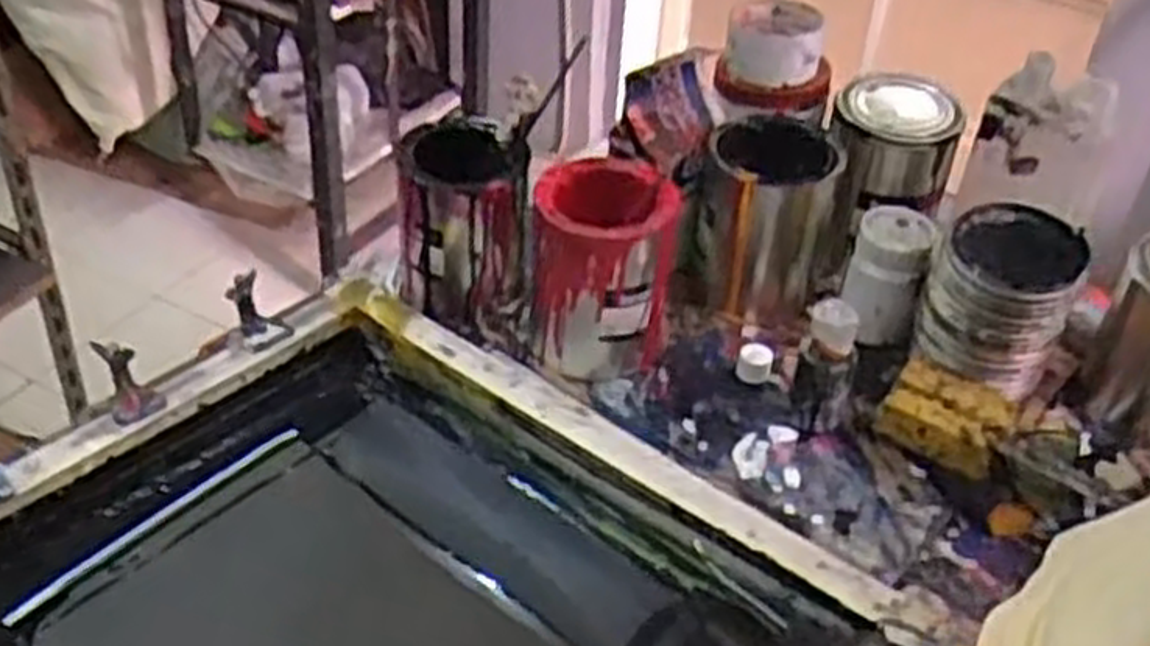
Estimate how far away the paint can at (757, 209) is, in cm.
102.3
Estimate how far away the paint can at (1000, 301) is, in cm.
94.5
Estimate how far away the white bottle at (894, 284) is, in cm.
101.6
